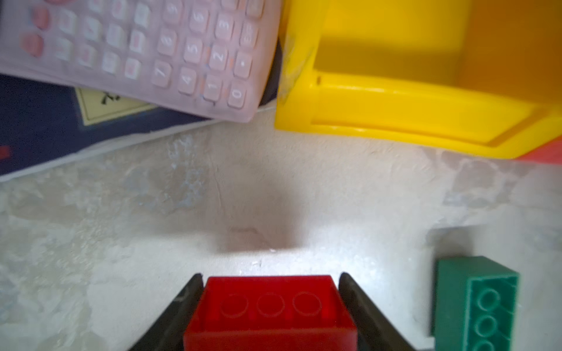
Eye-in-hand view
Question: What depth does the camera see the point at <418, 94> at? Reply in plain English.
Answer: Around 7.8 centimetres.

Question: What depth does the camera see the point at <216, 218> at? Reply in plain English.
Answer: Around 12.3 centimetres.

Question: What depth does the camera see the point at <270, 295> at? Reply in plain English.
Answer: Around 8.8 centimetres.

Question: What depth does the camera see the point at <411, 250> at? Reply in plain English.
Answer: Around 13.3 centimetres.

